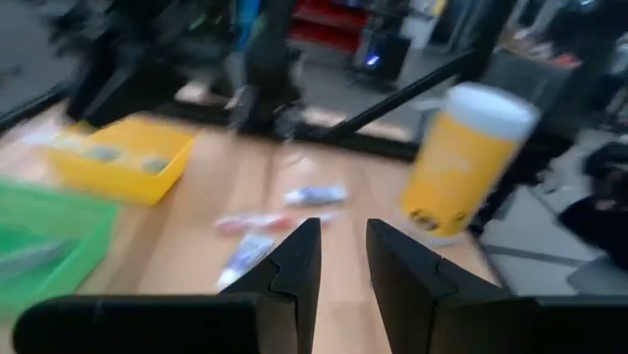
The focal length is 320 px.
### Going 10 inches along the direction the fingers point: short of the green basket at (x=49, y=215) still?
no

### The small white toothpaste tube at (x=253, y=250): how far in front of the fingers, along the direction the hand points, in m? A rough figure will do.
about 0.23 metres

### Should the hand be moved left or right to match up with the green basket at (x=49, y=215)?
left

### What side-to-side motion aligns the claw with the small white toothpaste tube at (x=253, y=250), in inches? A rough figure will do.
3 inches left

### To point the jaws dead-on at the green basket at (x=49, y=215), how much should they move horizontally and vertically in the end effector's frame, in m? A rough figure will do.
0.29 metres left / 0.09 metres down

